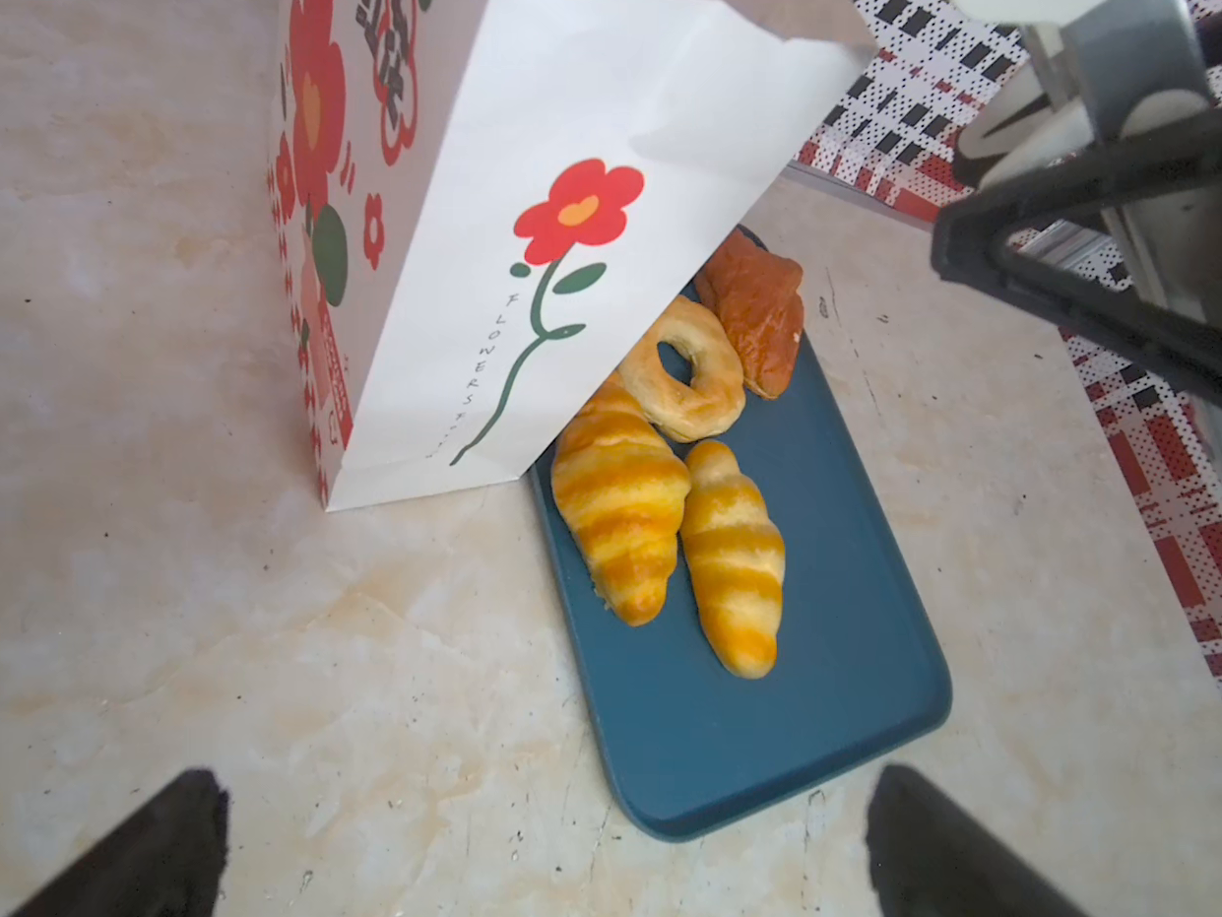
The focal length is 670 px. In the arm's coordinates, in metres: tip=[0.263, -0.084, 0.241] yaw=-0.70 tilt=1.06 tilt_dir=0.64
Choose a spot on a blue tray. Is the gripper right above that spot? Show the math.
Blue tray: at (762, 744)
Where the gripper would land: (329, 846)
Offset right in the picture ≈ 0.230 m
Offset up in the picture ≈ 0.046 m
Picture right, in the arm's axes = (cos(yaw), sin(yaw)) = (cos(-0.70), sin(-0.70)) = (0.765, -0.644)
Picture up, in the arm's axes = (-sin(yaw), cos(yaw)) = (0.644, 0.765)
Move = offset right × picture right + offset up × picture up = 0.230 × (0.765, -0.644) + 0.046 × (0.644, 0.765) = (0.206, -0.113) m
New position = tip + move = (0.263, -0.084) + (0.206, -0.113) = (0.469, -0.197) m
Distance to move = √(0.206² + (-0.113)²) = 0.235 m
Lined up (within 0.02 m)? 0.235 ≥ 0.02, so no
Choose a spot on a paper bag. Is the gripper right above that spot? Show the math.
Paper bag: at (569, 183)
Where the gripper would land: (329, 846)
Offset right in the picture ≈ 0.014 m
Offset up in the picture ≈ 0.142 m
Picture right, in the arm's axes = (cos(yaw), sin(yaw)) = (cos(-0.70), sin(-0.70)) = (0.765, -0.644)
Picture up, in the arm's axes = (-sin(yaw), cos(yaw)) = (0.644, 0.765)
Move = offset right × picture right + offset up × picture up = 0.014 × (0.765, -0.644) + 0.142 × (0.644, 0.765) = (0.102, 0.100) m
New position = tip + move = (0.263, -0.084) + (0.102, 0.100) = (0.365, 0.016) m
Distance to move = √(0.102² + 0.100²) = 0.143 m
Lined up (within 0.02 m)? 0.143 ≥ 0.02, so no
